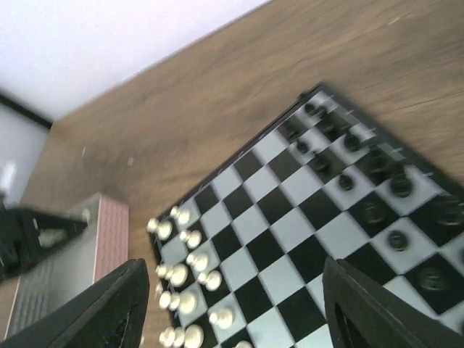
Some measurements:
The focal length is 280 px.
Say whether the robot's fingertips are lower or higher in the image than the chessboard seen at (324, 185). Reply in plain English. The robot's fingertips are lower in the image.
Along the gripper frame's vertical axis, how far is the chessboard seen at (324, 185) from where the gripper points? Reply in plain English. The gripper should go 0.050 m down.
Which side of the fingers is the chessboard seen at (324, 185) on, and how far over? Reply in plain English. 0.084 m right.
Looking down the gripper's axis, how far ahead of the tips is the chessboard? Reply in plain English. 0.165 m more.
